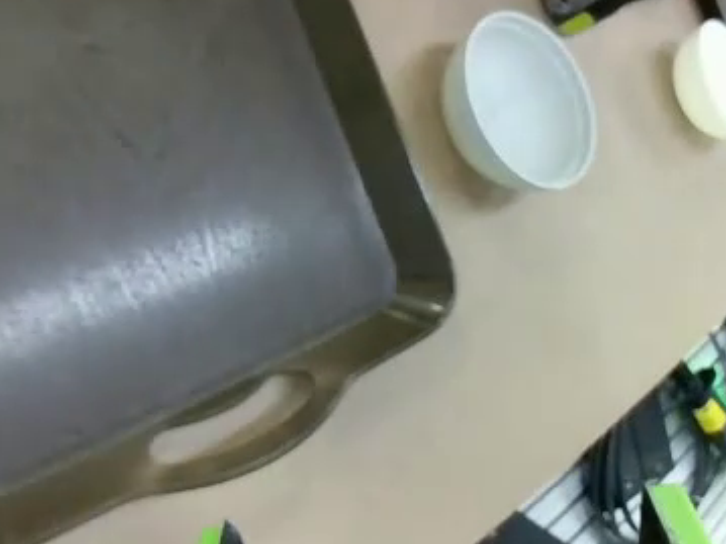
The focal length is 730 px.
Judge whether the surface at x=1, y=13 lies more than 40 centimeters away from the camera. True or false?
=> False.
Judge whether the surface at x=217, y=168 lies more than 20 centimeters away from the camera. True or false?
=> True.
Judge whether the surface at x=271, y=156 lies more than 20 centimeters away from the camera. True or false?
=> True.
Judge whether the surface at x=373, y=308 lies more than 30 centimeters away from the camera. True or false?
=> True.
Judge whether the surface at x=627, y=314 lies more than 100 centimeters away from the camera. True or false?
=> False.
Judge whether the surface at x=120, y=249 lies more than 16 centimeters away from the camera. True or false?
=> True.
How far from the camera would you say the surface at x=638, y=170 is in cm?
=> 59.2
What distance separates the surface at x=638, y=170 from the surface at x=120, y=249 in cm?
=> 44.5
